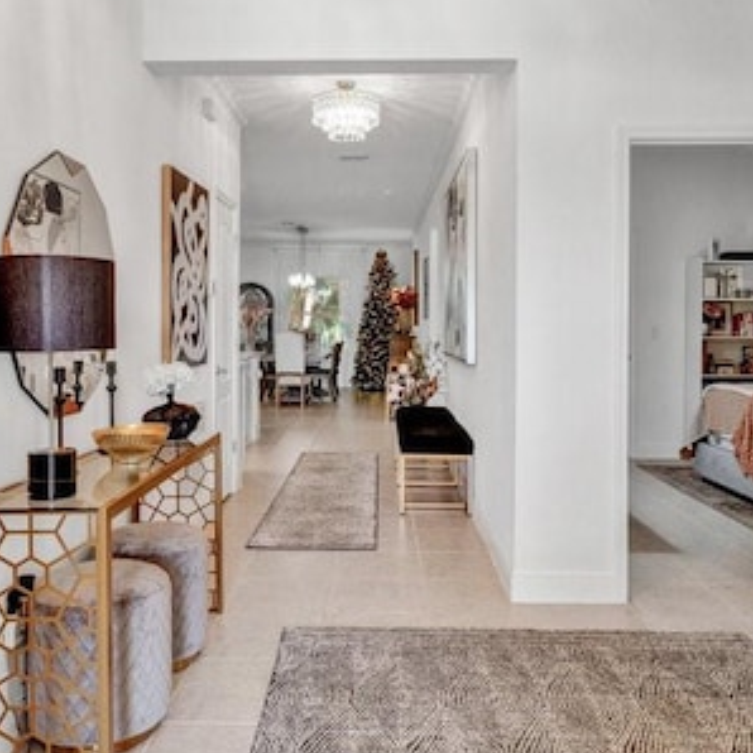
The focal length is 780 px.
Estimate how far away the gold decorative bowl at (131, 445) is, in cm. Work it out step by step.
Opposite edges: (94, 441), (169, 431)
True span ~ 22.9 cm
Apparent span = sqrt((169 - 94)**2 + (441 - 431)**2) = 76 px
Depth = focal length * true span / apparent span = 780 * 22.9 / 76 = 235.0 cm
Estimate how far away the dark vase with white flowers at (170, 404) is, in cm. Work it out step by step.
Opposite edges: (173, 361), (173, 441)
True span ~ 29.5 cm
Apparent span = 441 - 361 = 80 px
Depth = focal length * true span / apparent span = 780 * 29.5 / 80 = 287.6 cm
